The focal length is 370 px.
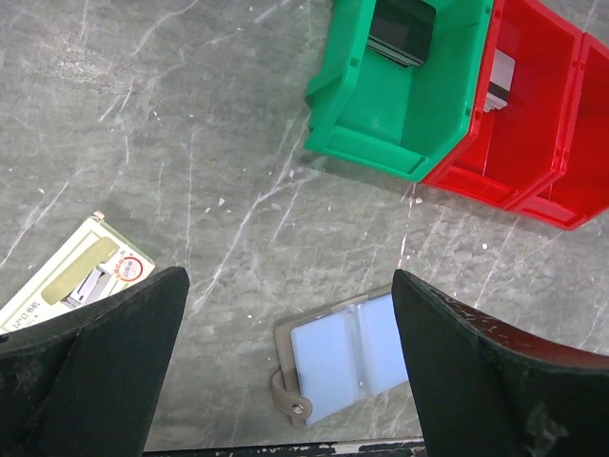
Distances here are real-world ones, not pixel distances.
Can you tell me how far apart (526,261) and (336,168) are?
29.1 cm

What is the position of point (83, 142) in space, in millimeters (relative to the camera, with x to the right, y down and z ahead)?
(-159, -64, 267)

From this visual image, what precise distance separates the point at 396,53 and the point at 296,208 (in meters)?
0.174

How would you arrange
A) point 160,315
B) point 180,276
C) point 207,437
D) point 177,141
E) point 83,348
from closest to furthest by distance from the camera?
point 83,348, point 160,315, point 180,276, point 177,141, point 207,437

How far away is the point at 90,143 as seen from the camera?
0.881 feet

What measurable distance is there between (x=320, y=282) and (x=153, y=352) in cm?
23.7

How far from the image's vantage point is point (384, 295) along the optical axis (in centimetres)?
37.1

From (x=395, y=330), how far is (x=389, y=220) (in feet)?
0.366

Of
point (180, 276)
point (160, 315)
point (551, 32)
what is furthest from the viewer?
point (551, 32)

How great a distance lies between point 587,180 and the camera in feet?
1.426

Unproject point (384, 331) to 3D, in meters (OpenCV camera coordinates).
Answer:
(0.081, 0.100, 0.370)

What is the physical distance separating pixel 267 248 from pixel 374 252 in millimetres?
112

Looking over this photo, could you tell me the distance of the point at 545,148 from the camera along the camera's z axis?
36.3 cm

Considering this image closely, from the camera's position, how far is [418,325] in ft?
0.393

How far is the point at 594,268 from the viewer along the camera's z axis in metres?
0.523

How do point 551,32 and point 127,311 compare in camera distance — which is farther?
point 551,32

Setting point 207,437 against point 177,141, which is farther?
point 207,437

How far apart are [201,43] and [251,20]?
0.049m

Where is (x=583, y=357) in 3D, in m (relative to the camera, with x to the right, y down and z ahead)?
(0.053, 0.024, 0.070)

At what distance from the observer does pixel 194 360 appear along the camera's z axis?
0.309 meters

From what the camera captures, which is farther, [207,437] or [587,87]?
[587,87]

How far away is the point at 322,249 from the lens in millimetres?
349

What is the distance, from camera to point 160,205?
0.952 feet
